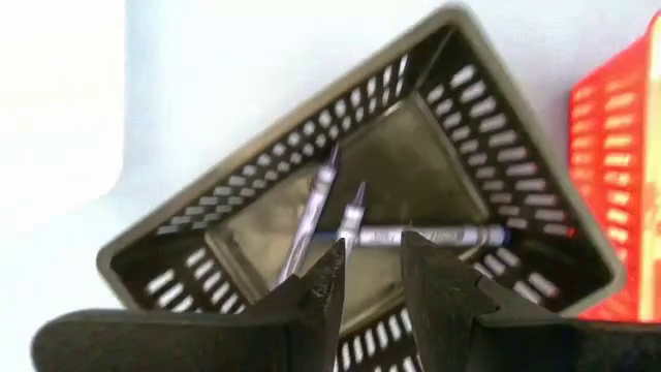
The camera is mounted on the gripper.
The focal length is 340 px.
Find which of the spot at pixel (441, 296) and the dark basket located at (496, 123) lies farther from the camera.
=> dark basket located at (496, 123)
